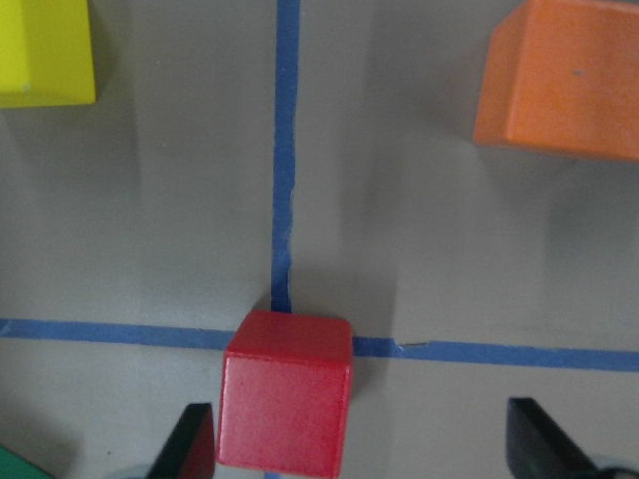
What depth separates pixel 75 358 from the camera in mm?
242

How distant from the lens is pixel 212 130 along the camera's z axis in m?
0.22

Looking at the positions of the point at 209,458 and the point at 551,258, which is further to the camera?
the point at 551,258

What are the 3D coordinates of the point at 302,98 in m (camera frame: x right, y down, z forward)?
(-0.007, -0.062, 0.213)

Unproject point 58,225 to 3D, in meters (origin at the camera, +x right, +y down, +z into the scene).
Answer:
(-0.124, -0.006, 0.230)

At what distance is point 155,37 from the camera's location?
0.21 metres

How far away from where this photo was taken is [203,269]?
22.9 cm

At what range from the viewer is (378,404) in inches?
9.26

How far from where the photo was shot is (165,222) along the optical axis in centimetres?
22.7

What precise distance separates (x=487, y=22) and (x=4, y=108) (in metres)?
0.22

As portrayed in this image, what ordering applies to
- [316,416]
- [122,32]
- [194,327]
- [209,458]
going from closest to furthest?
[209,458] < [316,416] < [122,32] < [194,327]

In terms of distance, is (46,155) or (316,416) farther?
(46,155)

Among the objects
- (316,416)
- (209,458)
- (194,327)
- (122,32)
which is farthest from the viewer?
(194,327)

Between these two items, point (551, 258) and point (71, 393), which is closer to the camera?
point (551, 258)

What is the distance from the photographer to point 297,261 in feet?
0.74

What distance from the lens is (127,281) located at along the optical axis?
0.23 meters

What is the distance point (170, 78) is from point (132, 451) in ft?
0.61

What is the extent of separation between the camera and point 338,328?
21.7 centimetres

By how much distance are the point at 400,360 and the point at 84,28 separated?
0.20m

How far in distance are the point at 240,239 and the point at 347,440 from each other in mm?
112

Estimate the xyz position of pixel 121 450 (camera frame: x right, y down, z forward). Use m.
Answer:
(-0.102, 0.109, 0.249)

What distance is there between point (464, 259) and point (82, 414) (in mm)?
205

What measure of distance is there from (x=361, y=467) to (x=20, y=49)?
23.2 centimetres
